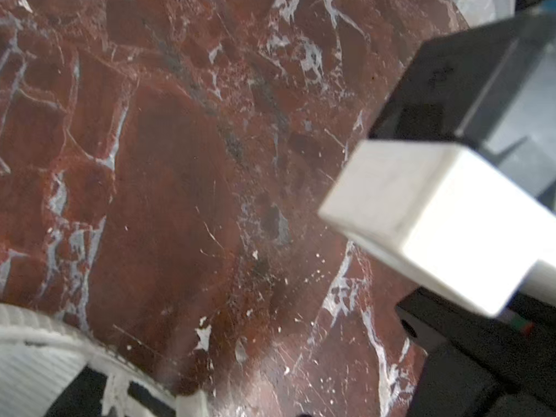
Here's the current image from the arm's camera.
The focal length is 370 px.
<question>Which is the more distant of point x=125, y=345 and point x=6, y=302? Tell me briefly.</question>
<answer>Given point x=125, y=345 and point x=6, y=302, the farther one from the lens is point x=125, y=345.</answer>
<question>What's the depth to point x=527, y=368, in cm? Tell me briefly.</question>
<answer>The estimated depth of point x=527, y=368 from the camera is 11.4 centimeters.</answer>
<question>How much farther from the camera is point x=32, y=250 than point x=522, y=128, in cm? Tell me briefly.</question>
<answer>Point x=32, y=250 is more remote from the camera than point x=522, y=128 by 6.1 centimeters.</answer>
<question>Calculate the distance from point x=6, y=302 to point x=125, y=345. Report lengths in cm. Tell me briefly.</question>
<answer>The real-world distance between point x=6, y=302 and point x=125, y=345 is approximately 5.1 centimeters.</answer>
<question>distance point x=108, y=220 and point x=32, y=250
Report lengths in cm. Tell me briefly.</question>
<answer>Point x=32, y=250 lies at a distance from point x=108, y=220 of about 3.4 centimeters.</answer>
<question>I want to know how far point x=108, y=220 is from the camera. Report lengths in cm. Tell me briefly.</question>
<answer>Along the camera's viewing axis, point x=108, y=220 is 15.8 centimeters out.</answer>
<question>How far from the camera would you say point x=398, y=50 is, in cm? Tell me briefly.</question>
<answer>Point x=398, y=50 appears at a camera distance of 34.2 centimeters.</answer>
